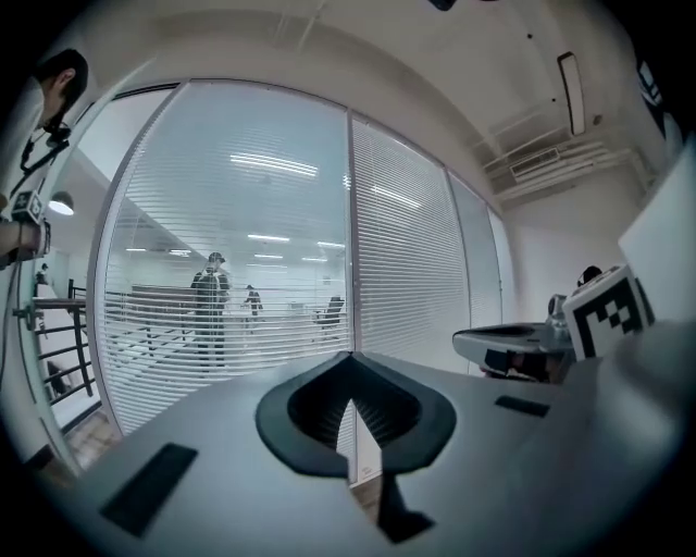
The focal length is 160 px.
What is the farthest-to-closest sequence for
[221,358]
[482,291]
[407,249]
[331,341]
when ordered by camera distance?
[482,291] > [407,249] > [331,341] > [221,358]

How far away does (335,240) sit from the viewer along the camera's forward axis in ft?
2.053

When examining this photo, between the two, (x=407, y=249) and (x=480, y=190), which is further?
(x=480, y=190)

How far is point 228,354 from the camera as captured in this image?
40.7 cm

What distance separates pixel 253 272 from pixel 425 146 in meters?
1.582

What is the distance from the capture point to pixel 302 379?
0.072 meters

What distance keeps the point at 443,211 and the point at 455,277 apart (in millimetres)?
491

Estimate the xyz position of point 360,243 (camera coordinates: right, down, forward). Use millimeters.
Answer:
(49, -142, 680)

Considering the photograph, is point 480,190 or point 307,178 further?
point 480,190

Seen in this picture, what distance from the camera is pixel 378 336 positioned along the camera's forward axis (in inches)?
26.10

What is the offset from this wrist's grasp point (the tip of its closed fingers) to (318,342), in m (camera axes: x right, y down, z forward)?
(-0.116, 0.176, 0.436)

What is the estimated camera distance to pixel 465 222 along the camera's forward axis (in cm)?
117.5

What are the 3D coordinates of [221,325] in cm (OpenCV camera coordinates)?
(-38.3, 14.7, 41.0)

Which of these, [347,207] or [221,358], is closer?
[221,358]

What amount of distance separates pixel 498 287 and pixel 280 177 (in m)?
2.081

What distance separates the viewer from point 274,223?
20.63 inches

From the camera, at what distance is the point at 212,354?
15.09 inches

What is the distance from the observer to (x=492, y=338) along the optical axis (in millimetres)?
131

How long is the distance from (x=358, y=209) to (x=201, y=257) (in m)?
0.624

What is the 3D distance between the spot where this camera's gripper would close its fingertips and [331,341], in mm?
497

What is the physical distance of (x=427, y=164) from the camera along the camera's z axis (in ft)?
3.552

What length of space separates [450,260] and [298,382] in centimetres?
119.0

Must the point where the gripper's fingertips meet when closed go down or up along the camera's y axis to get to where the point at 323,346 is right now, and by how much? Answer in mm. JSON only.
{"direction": "down", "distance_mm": 194}

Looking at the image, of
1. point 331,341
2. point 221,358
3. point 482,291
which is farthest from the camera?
point 482,291

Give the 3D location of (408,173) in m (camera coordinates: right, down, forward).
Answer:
(0.387, -0.674, 0.932)

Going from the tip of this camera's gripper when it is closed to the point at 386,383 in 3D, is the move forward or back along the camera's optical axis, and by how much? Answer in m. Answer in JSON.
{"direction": "back", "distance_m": 0.039}

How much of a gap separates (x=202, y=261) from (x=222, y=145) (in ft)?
1.521
